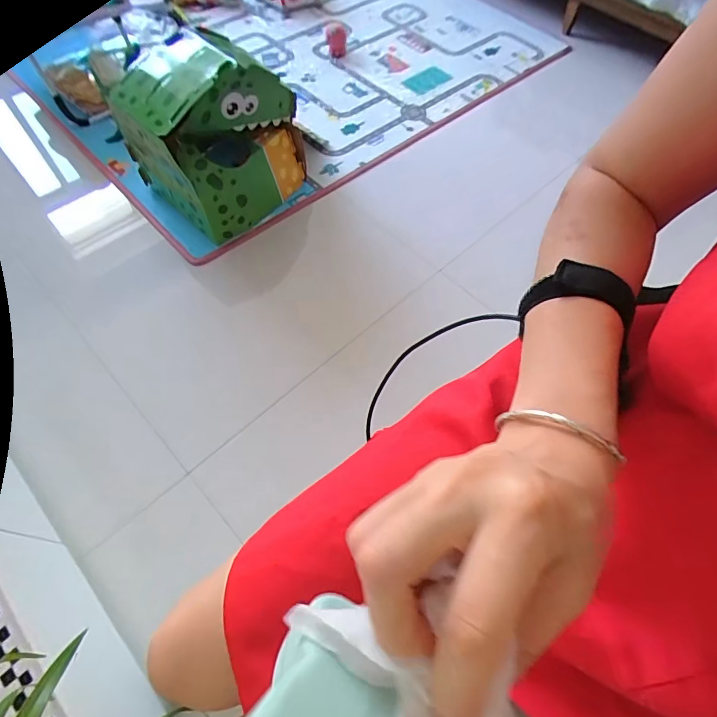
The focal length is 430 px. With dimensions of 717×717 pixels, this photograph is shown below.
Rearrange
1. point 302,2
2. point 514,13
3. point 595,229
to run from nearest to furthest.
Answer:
point 595,229 < point 302,2 < point 514,13

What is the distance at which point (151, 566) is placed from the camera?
2.745 feet

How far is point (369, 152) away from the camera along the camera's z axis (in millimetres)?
1552

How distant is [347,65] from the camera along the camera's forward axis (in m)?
1.733

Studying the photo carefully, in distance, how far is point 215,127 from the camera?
3.589 ft

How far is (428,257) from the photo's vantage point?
6.598 ft

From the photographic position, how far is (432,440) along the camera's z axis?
0.360 m

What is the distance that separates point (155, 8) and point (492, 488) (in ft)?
7.231

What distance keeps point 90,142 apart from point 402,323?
45.91 inches

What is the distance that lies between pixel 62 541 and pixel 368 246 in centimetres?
141.4

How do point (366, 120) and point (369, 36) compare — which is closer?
point (366, 120)

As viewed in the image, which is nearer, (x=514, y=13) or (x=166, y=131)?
(x=166, y=131)

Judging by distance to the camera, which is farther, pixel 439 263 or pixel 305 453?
pixel 439 263

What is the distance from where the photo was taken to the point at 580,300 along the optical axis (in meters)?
0.258

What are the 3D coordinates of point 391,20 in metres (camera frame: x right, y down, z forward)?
(0.149, -1.505, 1.905)

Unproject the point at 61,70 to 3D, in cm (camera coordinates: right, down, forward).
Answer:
(-101.8, -98.6, 146.4)

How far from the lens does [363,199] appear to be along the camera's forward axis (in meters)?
1.577

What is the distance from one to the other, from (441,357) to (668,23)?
247.3cm

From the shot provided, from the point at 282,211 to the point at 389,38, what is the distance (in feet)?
3.601

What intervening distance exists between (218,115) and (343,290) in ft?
3.163

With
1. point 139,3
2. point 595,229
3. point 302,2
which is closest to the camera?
point 595,229

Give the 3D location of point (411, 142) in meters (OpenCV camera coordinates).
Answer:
(0.196, -0.801, 1.584)

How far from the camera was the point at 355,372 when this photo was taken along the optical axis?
113.2 cm
